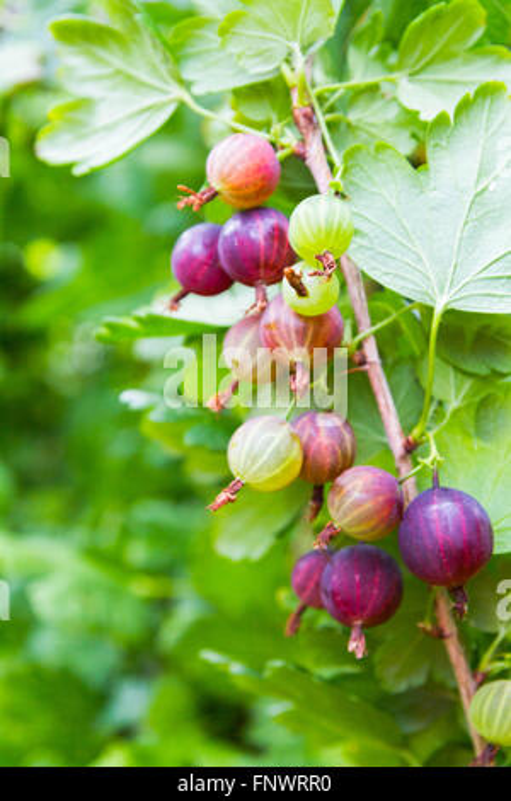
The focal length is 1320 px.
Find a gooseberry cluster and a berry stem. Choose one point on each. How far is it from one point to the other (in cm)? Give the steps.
Gooseberry cluster: pixel (315, 437), depth ≈ 25.8 cm
Berry stem: pixel (384, 401), depth ≈ 27.0 cm
Difference across the image ≈ 1.6 cm
Depth difference = 27.0 − 25.8 = 1.2 cm
Straight-line distance = √(difference across the image² + depth difference²) = √(1.6² + 1.2²) = 2.0 cm
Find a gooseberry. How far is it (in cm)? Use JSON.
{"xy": [445, 539], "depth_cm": 24.2}
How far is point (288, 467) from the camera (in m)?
0.256
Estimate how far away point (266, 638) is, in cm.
38.8
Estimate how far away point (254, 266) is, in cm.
26.1
